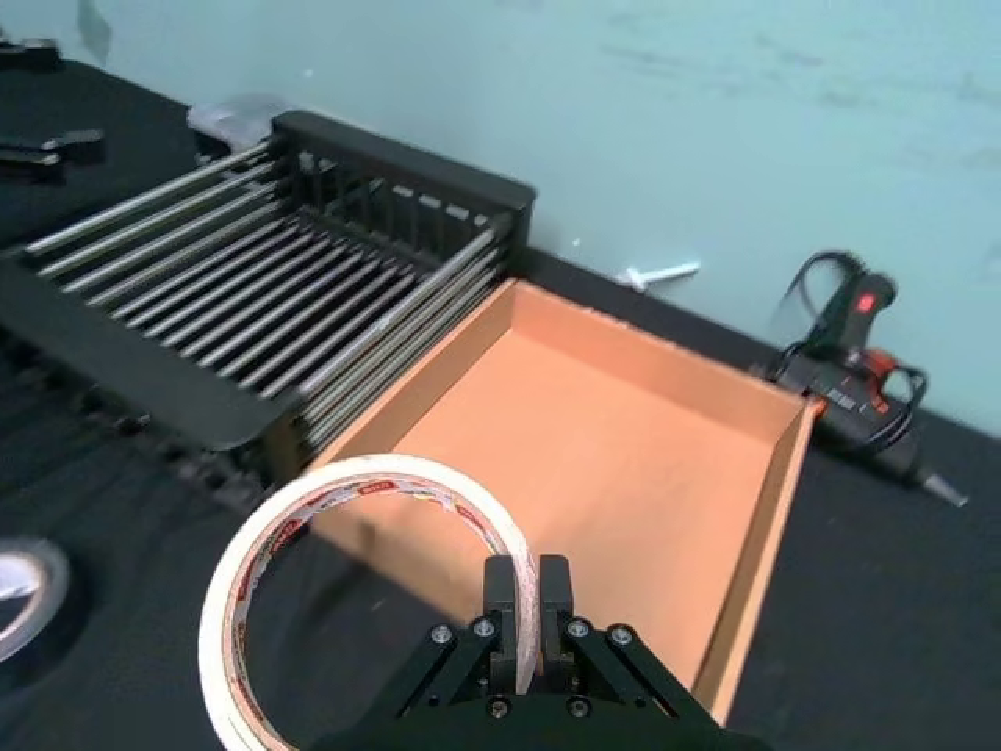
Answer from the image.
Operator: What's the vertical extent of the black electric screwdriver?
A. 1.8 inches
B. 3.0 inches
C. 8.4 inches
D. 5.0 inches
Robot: B.
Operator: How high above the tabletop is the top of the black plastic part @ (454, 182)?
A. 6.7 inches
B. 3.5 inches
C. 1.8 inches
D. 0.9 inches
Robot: B.
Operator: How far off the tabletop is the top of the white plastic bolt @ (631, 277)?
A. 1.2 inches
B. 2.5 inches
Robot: A.
